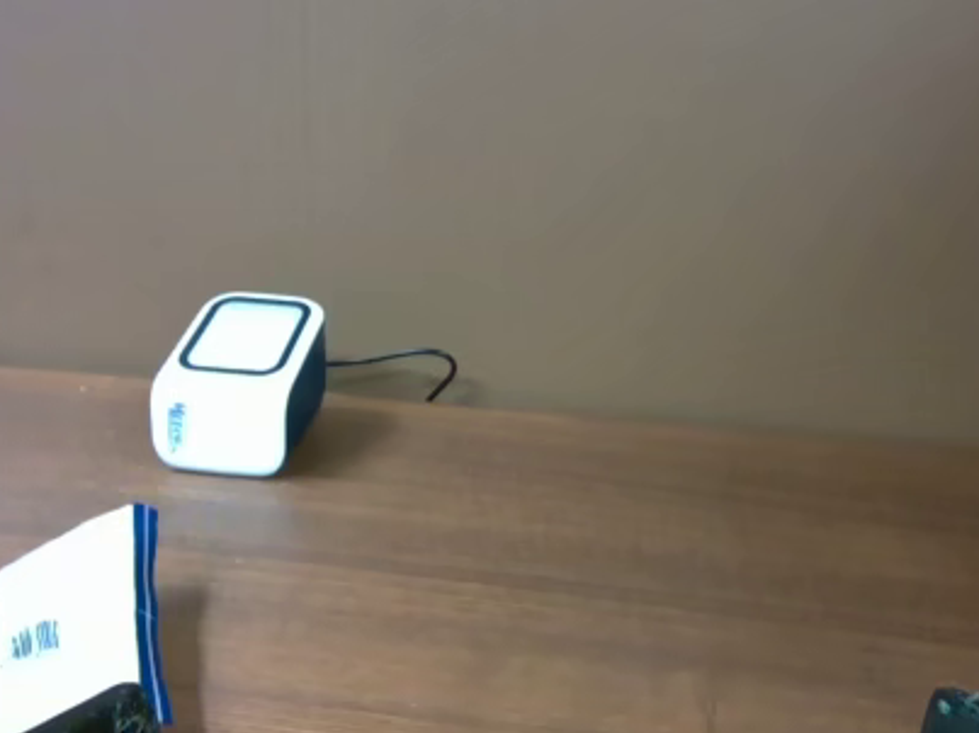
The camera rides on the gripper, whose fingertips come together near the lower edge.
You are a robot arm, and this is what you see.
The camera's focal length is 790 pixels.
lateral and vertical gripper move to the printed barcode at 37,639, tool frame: left: 0.194 m, down: 0.125 m
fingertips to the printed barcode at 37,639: 0.285 m
